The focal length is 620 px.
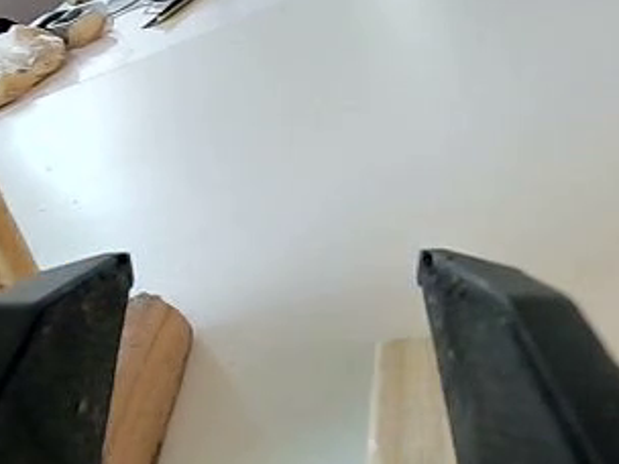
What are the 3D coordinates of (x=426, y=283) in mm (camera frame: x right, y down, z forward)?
(19, 8, 99)

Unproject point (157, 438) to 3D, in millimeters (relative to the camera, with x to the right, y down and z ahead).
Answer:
(-44, 60, 179)

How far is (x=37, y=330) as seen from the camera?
0.072m

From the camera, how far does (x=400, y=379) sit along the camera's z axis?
155mm

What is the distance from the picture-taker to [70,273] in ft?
0.300

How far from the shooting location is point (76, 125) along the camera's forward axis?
0.467 m

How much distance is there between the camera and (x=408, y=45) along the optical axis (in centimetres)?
32.3

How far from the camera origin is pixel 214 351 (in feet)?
0.680

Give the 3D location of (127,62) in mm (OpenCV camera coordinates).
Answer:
(-164, -153, 552)

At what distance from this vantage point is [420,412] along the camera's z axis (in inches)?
5.71

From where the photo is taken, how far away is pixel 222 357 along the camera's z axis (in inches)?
7.99

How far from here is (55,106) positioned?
53.7 cm
